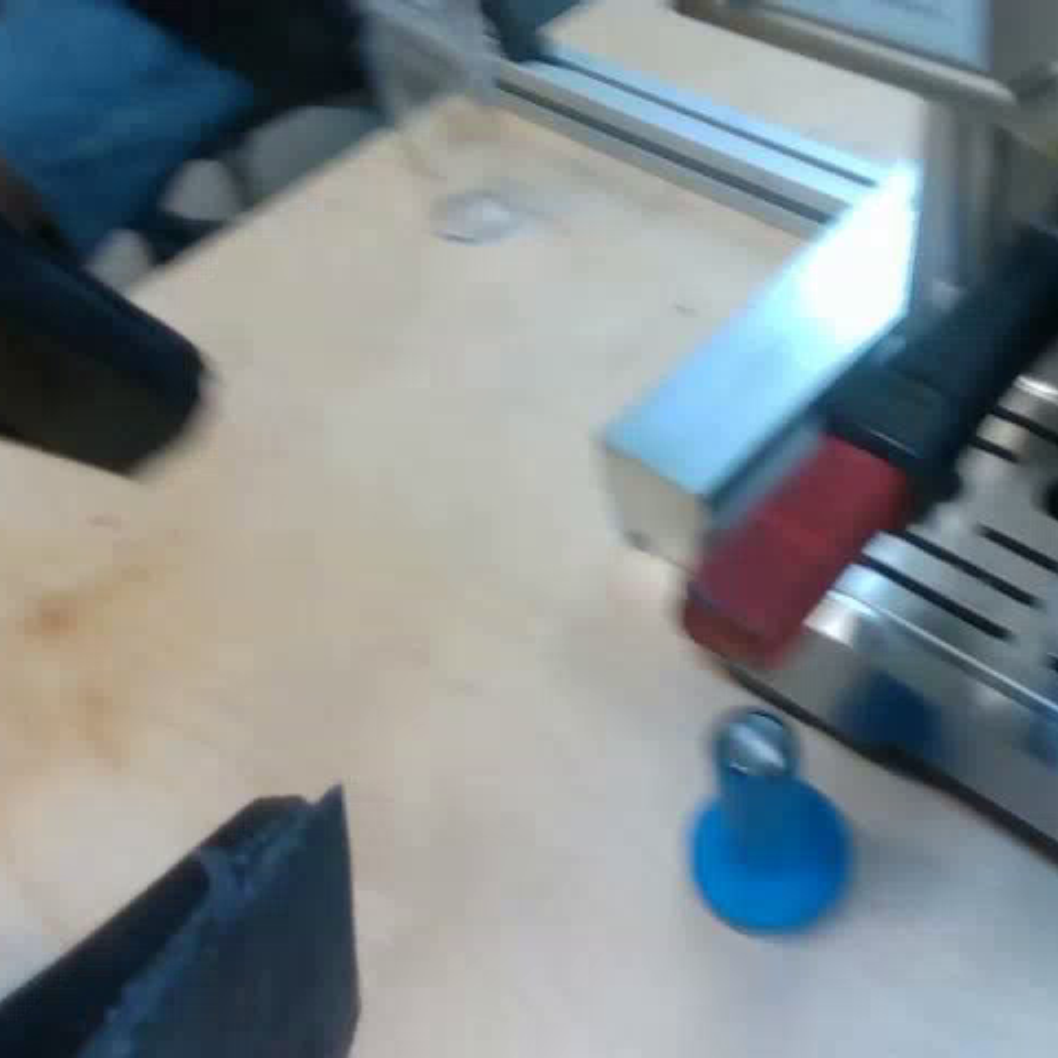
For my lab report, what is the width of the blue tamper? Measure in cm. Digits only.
4
